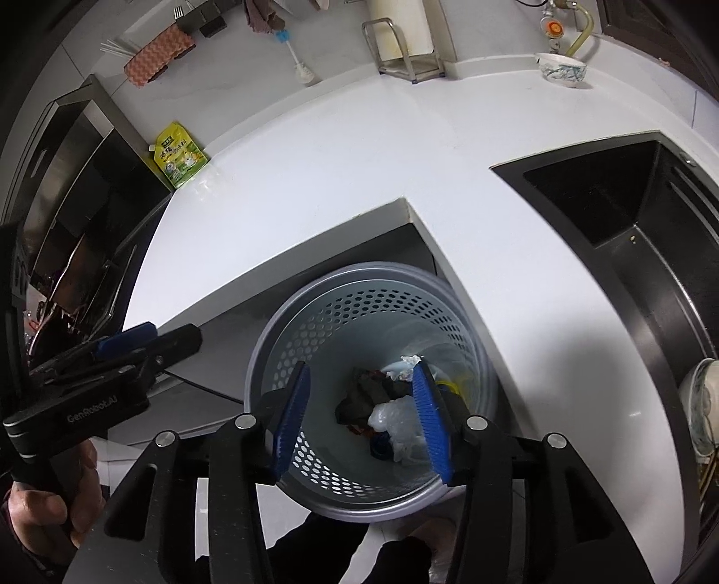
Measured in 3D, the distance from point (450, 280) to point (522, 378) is 4.0 in.
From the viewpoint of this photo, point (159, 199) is 23.5 in away.
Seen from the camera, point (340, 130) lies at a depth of 15.2 in.
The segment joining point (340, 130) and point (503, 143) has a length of 10.3 in.
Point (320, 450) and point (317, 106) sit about 27.3 in from each other.
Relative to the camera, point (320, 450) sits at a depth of 13.0 in.
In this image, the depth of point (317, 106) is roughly 20.5 in.
